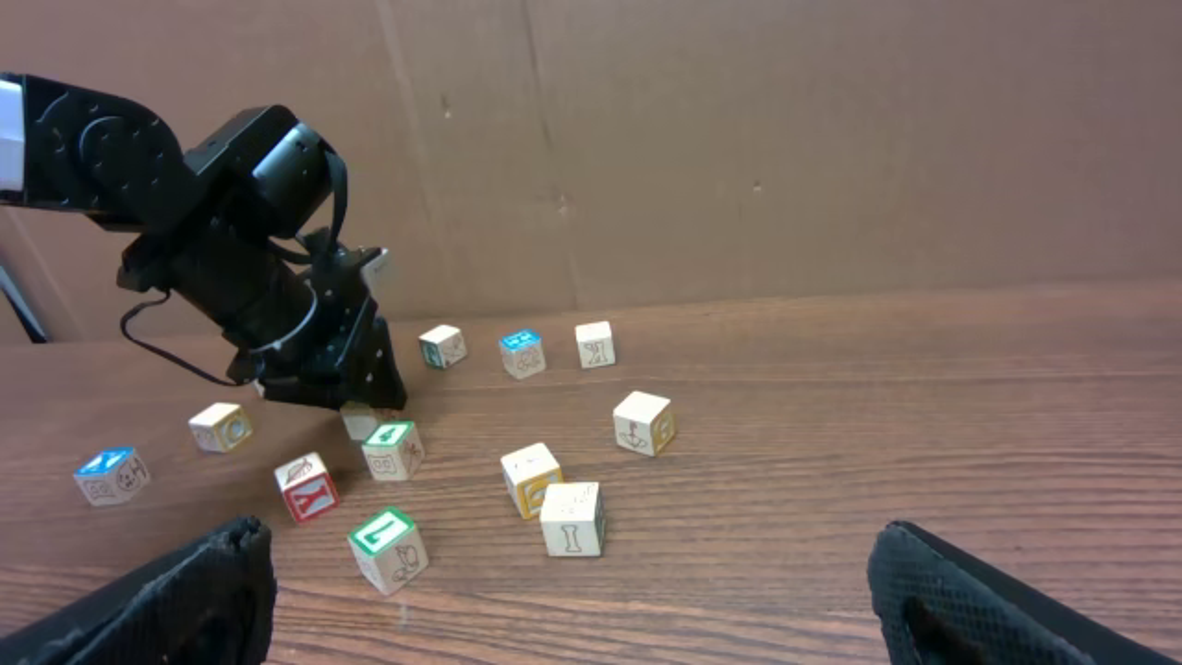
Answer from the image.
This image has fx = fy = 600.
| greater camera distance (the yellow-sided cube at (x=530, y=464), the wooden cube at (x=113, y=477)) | The wooden cube |
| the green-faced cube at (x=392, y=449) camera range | 41.7cm |
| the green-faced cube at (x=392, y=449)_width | 4.2cm |
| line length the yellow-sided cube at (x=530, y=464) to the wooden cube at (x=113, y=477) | 33.3cm |
